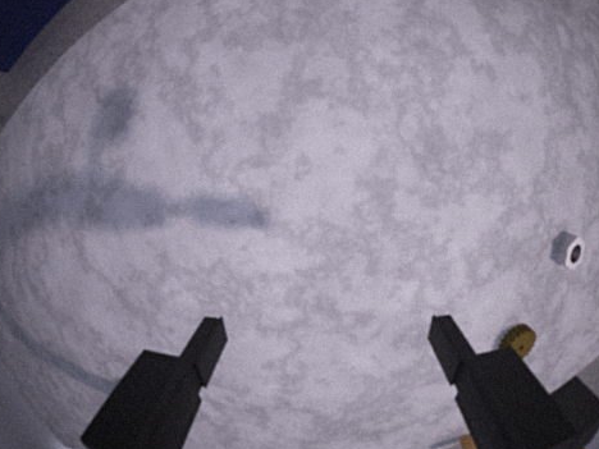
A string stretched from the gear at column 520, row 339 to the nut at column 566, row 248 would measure 124 millimetres.
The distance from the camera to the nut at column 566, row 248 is 207 millimetres.
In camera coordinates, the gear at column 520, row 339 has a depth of 236 millimetres.
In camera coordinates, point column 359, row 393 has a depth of 285 millimetres.
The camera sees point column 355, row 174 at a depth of 227 millimetres.
